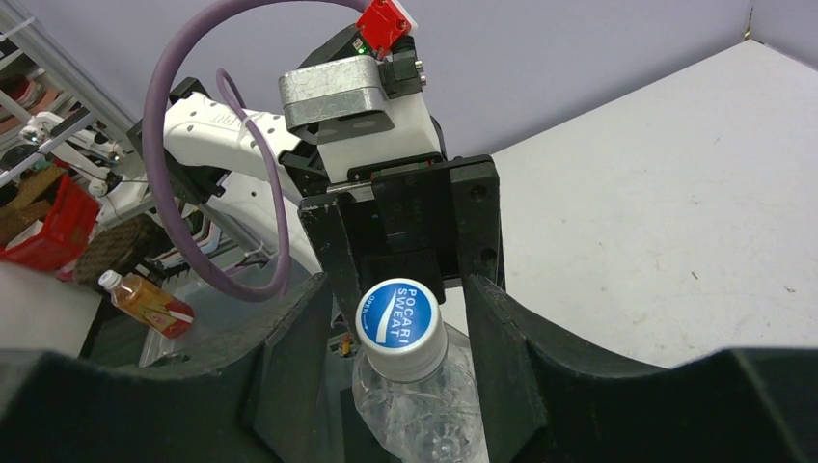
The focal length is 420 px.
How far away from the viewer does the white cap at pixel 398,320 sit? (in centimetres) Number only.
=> 14
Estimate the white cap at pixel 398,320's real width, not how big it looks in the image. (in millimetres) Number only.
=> 29
